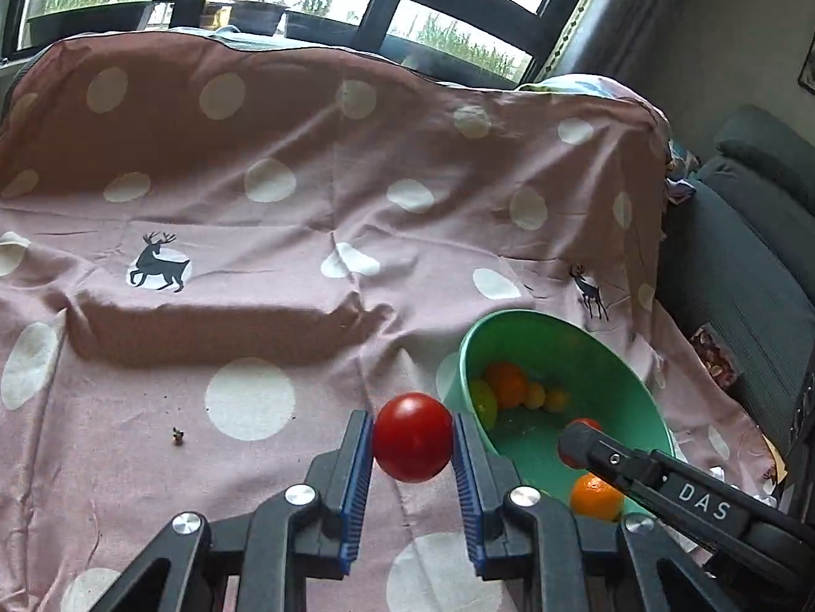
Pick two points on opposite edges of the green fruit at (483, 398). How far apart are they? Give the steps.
Actual span ≈ 4.0 cm
Edge pixels: (478, 379), (491, 427)
Span in the image = √((491 - 478)² + (427 - 379)²) = 50 px
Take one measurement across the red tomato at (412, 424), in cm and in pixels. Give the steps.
Actual span ≈ 3.0 cm
Edge pixels: (412, 392), (412, 482)
Span in the image = 482 - 392 = 90 px
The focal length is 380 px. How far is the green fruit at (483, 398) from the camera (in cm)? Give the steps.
Depth = focal length × actual span / span in the image = 380 × 4.0 / 50 = 30.4 cm
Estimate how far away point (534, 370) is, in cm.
34.2
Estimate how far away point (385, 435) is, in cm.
11.6
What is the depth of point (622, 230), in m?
0.580
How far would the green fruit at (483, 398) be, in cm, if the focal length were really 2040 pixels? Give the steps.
Depth = focal length × actual span / span in the image = 2040 × 4.0 / 50 = 163.2 cm
